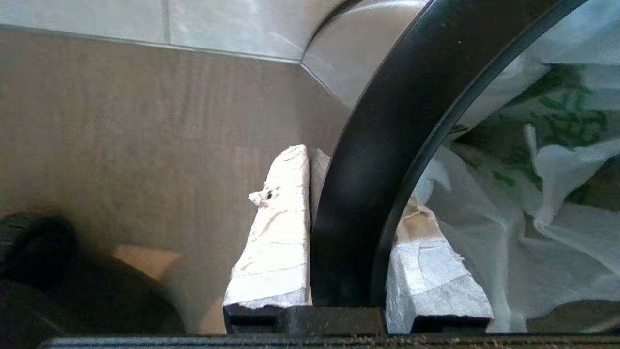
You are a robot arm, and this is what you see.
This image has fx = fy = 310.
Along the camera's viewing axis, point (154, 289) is 62.0 cm out.
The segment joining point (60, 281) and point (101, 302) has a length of 9.6 cm.
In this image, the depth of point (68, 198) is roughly 55.1 cm.
